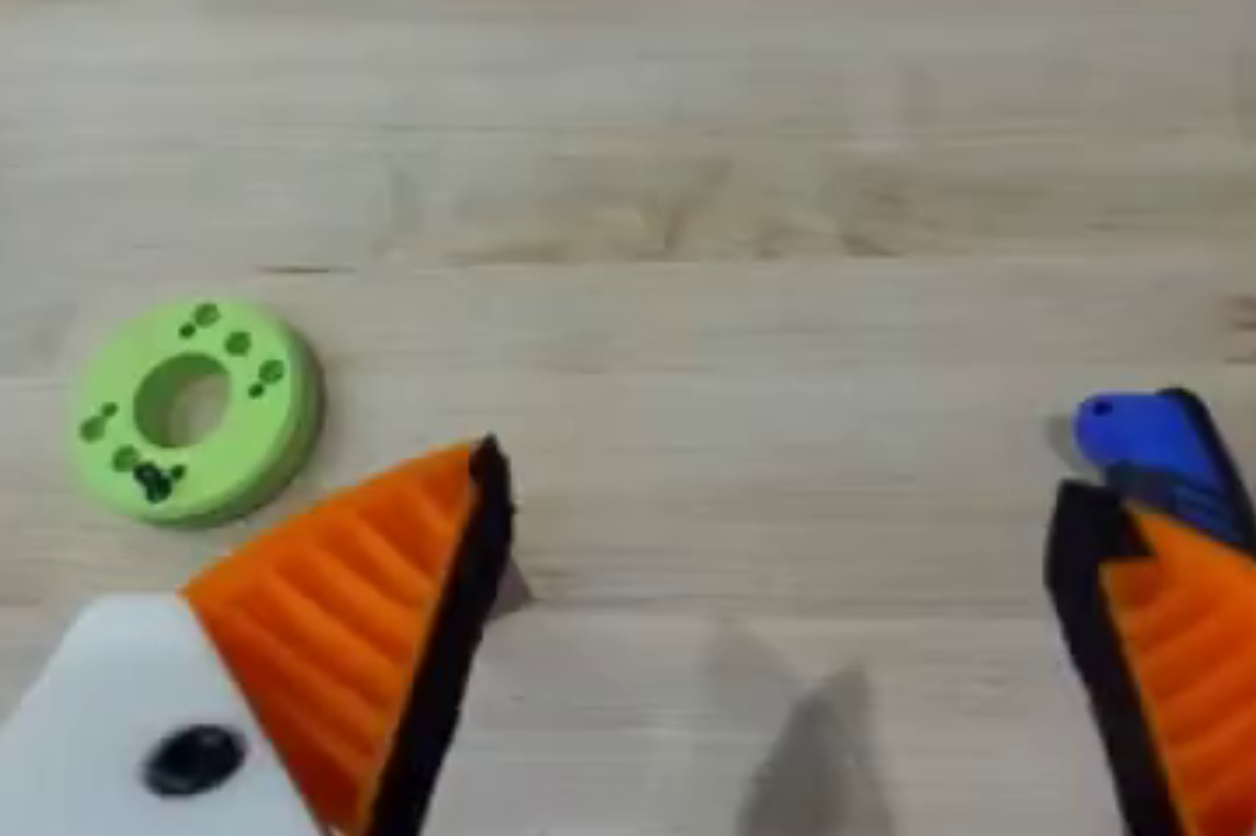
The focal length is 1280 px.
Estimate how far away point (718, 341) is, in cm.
47.6
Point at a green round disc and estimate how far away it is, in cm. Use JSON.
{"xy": [183, 477], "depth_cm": 46.2}
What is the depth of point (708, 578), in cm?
44.5
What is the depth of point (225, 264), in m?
0.511
